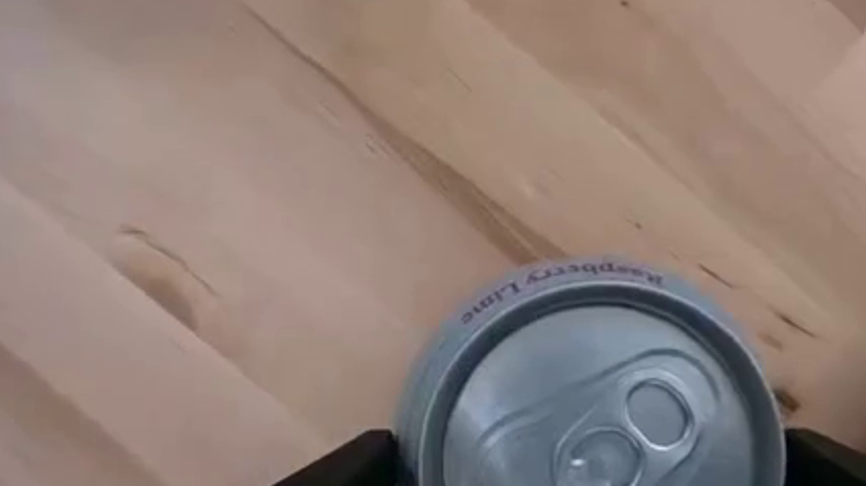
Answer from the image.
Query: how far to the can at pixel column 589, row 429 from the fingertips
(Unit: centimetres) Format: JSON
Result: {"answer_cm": 1.4}
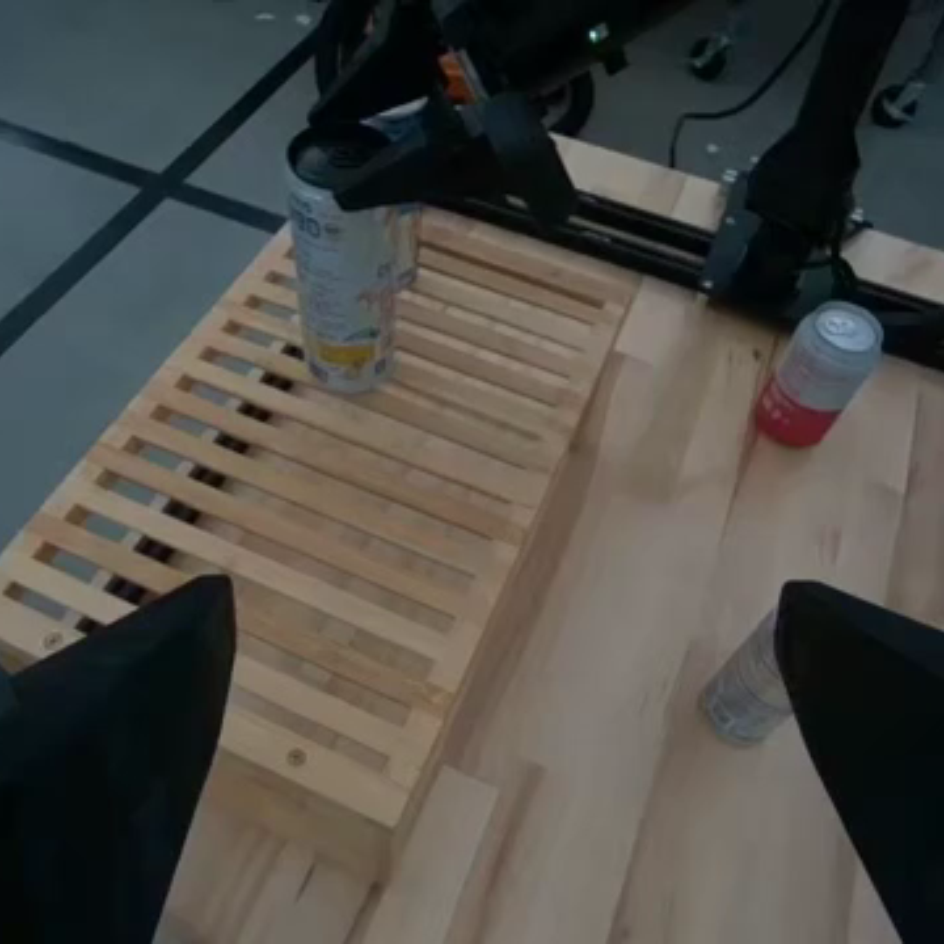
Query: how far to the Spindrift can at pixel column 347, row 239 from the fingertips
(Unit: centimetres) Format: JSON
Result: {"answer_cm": 35.9}
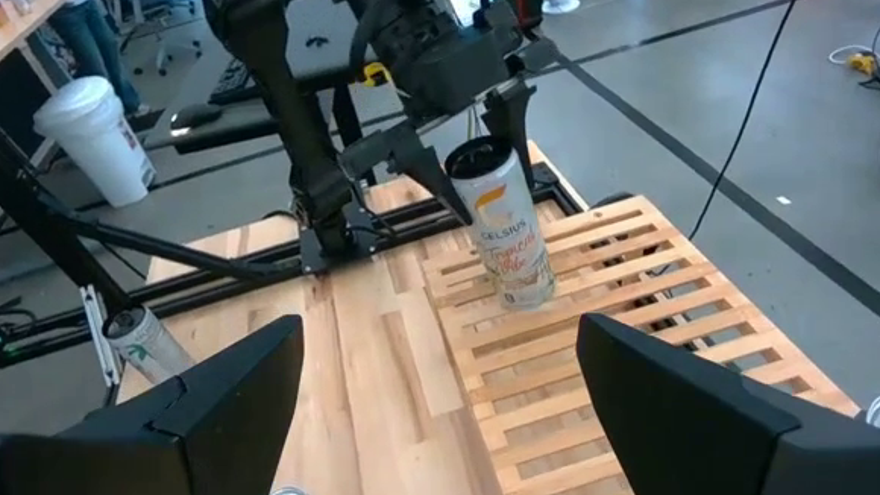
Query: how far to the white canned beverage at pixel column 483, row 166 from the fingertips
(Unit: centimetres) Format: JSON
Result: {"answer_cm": 28.0}
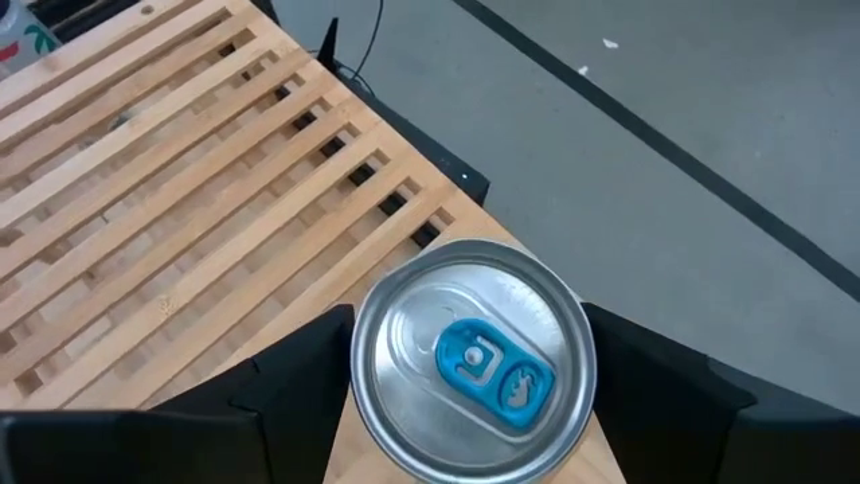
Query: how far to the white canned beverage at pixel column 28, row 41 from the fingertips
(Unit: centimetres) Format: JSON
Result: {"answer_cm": 42.5}
